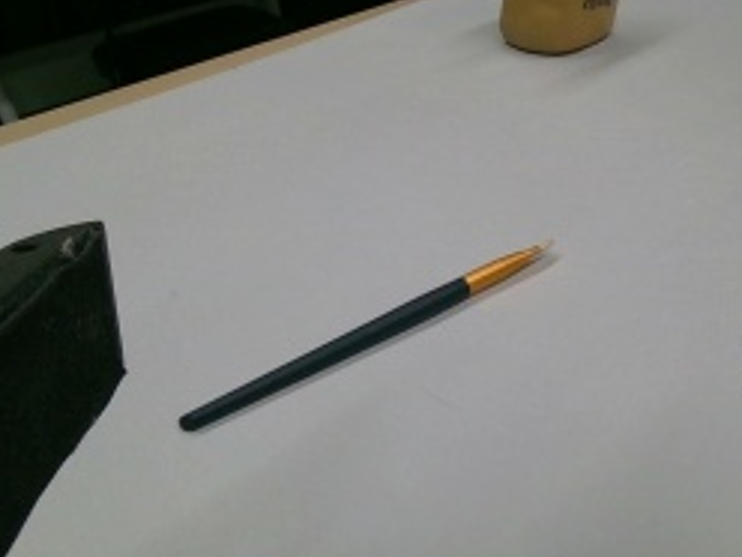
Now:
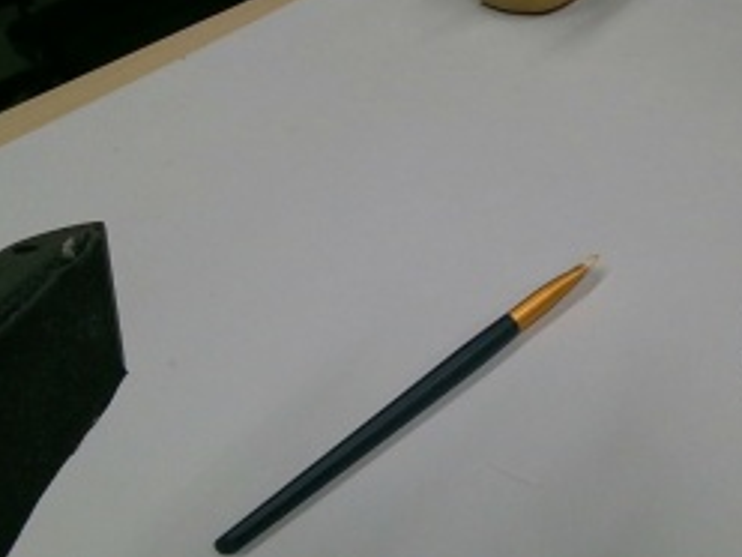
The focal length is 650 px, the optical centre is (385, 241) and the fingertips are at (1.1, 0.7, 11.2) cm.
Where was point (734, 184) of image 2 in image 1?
[707, 197]
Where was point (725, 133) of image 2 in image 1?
[708, 158]
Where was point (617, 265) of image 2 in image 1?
[572, 250]
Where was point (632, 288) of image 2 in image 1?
[585, 270]
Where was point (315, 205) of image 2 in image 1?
[321, 189]
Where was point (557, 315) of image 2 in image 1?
[510, 285]
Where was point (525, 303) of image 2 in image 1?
[479, 271]
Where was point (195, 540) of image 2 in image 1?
[165, 418]
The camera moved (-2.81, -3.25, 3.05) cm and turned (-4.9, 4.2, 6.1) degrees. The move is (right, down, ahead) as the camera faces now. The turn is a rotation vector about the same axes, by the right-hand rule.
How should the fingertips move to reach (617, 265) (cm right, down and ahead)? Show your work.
Same point in image 1: (572, 250)
Lens distortion: small
Without the rotation = (572, 250) rotated by (4.9, -4.2, -6.1) degrees = (519, 178)
Disparity in x = 519 − 617 = -98 px
Pixels from centre = 519 − 385 = 134 px
Depth = (focal length × move right − pixels from centre × move ahead) ÷ disparity = (650 × (-2.81) − 134 × 3.05) ÷ (-98) = (-1826.5 − 408.7) ÷ (-98) = -2235.2 ÷ (-98) = 22.8 cm
Right of the camera = (x − centre x) × depth ÷ focal length = (617 − 385) × 22.8 ÷ 650 = 8.1 cm
Down from the camera = (y − centre y) × depth ÷ focal length = (265 − 241) × 22.8 ÷ 650 = 0.8 cm
Offset = (right, down, depth) − fingertips = (8.1, 0.8, 22.8) − (1.1, 0.7, 11.2) = (7.0, 0.1, 11.6) cm
Would closing now pinch that exact spot? no
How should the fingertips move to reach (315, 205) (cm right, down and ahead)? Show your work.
Same point in image 1: (321, 189)
Lens distortion: small
Without the rotation = (321, 189) rotated by (4.9, -4.2, -6.1) degrees = (263, 142)
Disparity in y = 142 − 205 = -63 px
Pixels from centre = 142 − 241 = -99 px
Depth = (focal length × move down − pixels from centre × move ahead) ÷ disparity = (650 × (-3.25) − (-99) × 3.05) ÷ (-63) = (-2112.5 − (-301.95)) ÷ (-63) = -1810.55 ÷ (-63) = 28.7 cm
Right of the camera = (x − centre x) × depth ÷ focal length = (315 − 385) × 28.7 ÷ 650 = -3.1 cm
Down from the camera = (y − centre y) × depth ÷ focal length = (205 − 241) × 28.7 ÷ 650 = -1.6 cm
Offset = (right, down, depth) − fingertips = (-3.1, -1.6, 28.7) − (1.1, 0.7, 11.2) = (-4.2, -2.3, 17.5) cm
Would closing now pinch that exact spot? no
